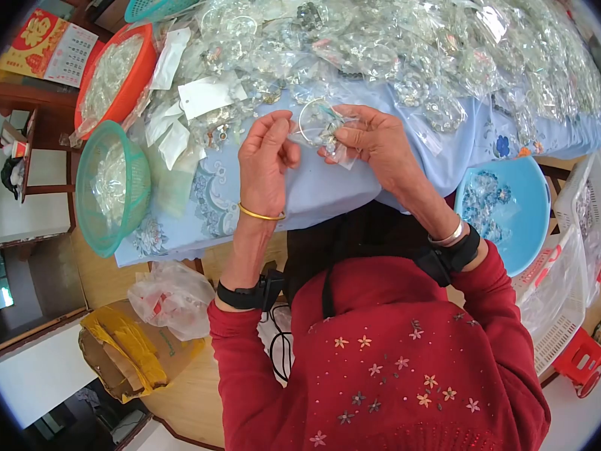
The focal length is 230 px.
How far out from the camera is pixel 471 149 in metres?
0.255

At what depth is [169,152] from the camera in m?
0.329

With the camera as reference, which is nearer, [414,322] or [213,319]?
[414,322]

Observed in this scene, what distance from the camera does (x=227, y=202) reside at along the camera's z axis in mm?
343

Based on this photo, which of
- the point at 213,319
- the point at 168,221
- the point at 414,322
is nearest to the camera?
the point at 414,322

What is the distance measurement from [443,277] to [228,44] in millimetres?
482

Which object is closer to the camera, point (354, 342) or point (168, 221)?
point (354, 342)

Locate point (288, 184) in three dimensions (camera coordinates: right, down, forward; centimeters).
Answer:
(-1.8, -5.8, 32.2)

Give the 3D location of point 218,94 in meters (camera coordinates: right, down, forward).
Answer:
(-0.128, -0.198, 0.295)

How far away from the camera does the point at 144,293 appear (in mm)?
532

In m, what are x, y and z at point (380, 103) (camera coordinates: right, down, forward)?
(0.110, -0.172, 0.277)

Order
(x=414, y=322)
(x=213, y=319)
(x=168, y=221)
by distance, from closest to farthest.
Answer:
1. (x=414, y=322)
2. (x=213, y=319)
3. (x=168, y=221)

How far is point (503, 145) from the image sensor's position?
248 millimetres

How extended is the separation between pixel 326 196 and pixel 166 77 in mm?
347

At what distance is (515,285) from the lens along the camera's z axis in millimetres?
456

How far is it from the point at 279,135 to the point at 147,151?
0.294m

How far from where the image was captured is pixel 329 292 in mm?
374

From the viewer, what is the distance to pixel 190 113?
288 millimetres

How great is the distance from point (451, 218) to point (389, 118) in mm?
140

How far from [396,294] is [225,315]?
262 millimetres

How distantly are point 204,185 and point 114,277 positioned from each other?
5.957 feet

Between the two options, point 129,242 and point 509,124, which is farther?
point 129,242

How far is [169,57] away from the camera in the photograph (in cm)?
27.8
